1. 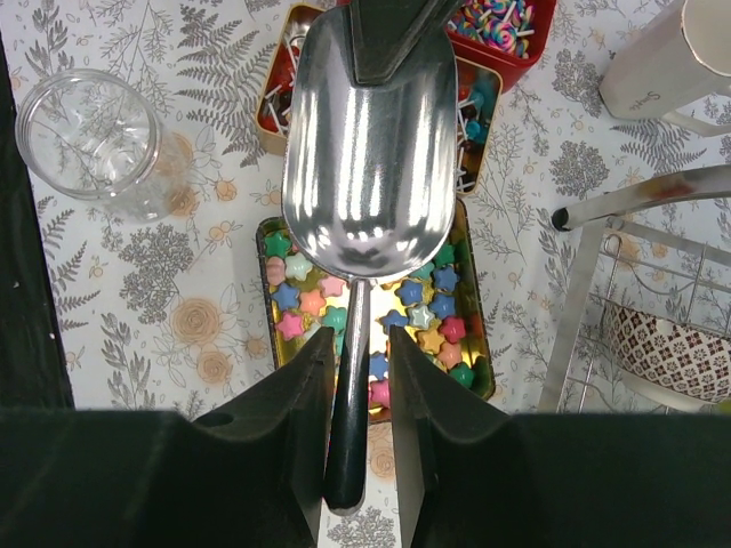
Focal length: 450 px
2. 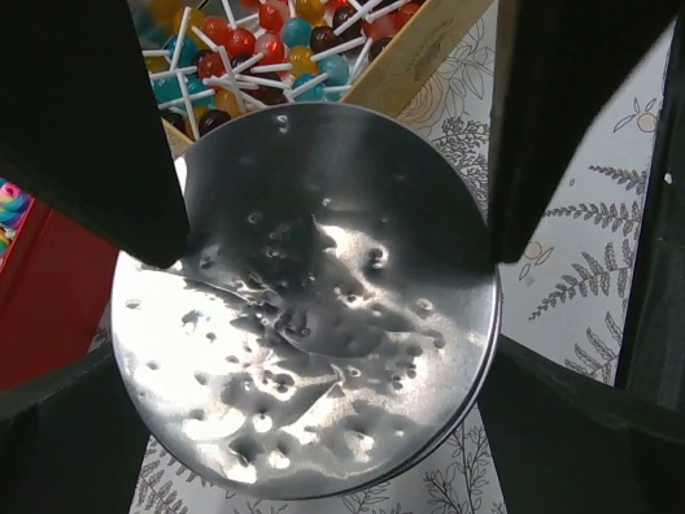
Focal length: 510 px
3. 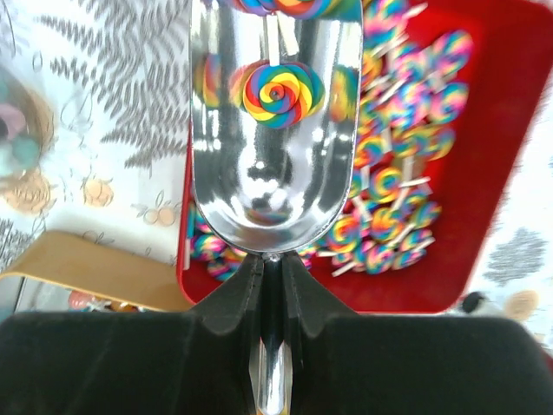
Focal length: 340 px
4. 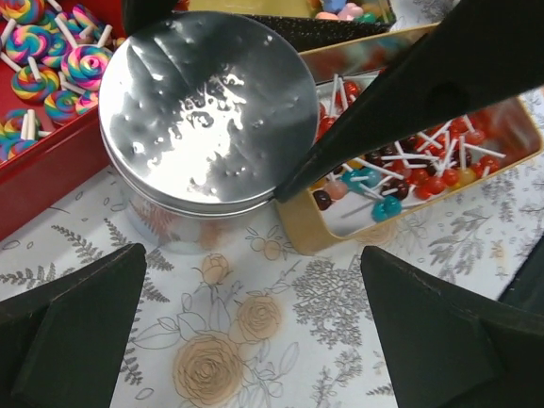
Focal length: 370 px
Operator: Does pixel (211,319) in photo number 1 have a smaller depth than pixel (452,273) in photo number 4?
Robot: no
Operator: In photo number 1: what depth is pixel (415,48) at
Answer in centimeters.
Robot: 16.5
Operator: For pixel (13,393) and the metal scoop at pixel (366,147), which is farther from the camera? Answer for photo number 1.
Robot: pixel (13,393)
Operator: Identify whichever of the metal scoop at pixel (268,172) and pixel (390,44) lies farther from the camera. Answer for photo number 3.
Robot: pixel (390,44)
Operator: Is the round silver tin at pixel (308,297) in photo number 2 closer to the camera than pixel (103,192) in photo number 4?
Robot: yes
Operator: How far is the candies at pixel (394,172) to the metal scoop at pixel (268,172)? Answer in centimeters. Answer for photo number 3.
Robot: 14.1
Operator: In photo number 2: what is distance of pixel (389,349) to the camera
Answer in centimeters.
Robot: 9.6
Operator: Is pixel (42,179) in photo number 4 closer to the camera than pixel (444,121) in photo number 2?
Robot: yes
